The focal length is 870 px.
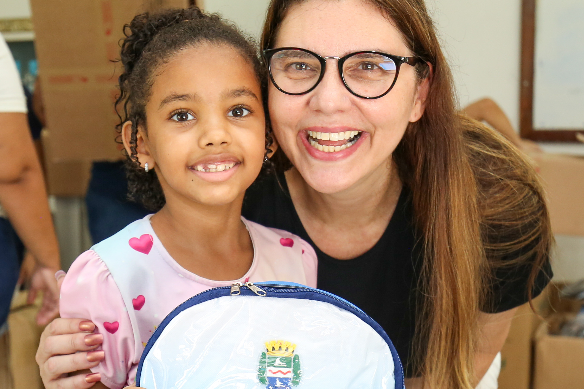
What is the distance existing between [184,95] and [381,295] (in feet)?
1.44

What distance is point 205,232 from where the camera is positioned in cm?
124

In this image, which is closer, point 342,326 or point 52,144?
point 342,326

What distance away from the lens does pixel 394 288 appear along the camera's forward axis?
1357 mm

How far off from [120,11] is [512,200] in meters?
1.41

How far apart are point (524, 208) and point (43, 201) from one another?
1197 millimetres

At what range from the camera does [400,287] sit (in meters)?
1.36

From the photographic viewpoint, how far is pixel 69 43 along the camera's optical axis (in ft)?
8.12

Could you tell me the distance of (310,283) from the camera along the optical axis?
4.36ft

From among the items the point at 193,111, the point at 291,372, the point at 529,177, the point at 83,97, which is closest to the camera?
the point at 291,372

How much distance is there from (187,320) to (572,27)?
3.30 meters

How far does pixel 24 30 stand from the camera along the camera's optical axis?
402 cm

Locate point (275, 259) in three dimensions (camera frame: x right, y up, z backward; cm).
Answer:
(-3, -10, -129)

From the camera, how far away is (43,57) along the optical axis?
2.51 metres

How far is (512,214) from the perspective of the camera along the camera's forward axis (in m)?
1.37

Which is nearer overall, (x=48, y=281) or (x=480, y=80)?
(x=48, y=281)

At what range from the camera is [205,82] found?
1195 millimetres

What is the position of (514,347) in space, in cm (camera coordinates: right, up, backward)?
(88, -61, -349)

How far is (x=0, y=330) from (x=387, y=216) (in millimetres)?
1119

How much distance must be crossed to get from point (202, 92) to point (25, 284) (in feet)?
5.42

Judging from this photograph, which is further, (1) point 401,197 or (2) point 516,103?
(2) point 516,103

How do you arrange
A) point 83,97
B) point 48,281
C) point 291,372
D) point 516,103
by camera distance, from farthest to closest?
point 516,103
point 83,97
point 48,281
point 291,372

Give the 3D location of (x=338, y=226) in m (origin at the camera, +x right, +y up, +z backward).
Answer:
(0.07, -0.05, -1.39)
